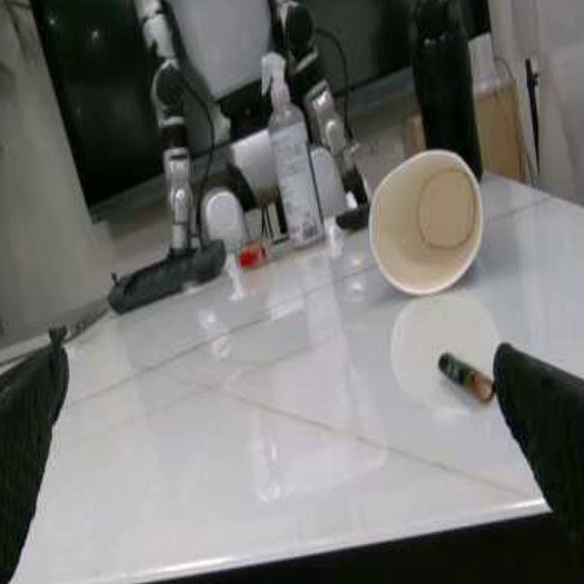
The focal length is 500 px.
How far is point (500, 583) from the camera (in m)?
0.200
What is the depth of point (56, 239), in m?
2.891
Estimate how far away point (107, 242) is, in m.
2.827
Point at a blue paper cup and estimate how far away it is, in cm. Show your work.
Pixel: (429, 222)
Edge pixels: (370, 222), (483, 222)
Size in the image = 483 - 370 = 113 px
True size ~ 8.6 cm
Distance from the camera = focal length * true size / size in the image = 500 * 8.6 / 113 = 38.1 cm
